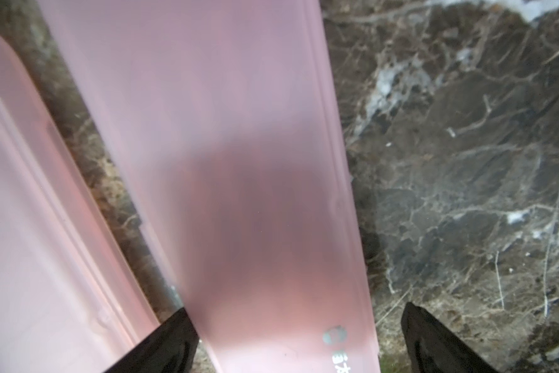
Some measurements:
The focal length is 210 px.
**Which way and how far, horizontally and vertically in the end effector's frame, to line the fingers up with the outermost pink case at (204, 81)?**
3.5 centimetres to the left, then 8.7 centimetres up

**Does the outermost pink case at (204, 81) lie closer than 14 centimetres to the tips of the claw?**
yes

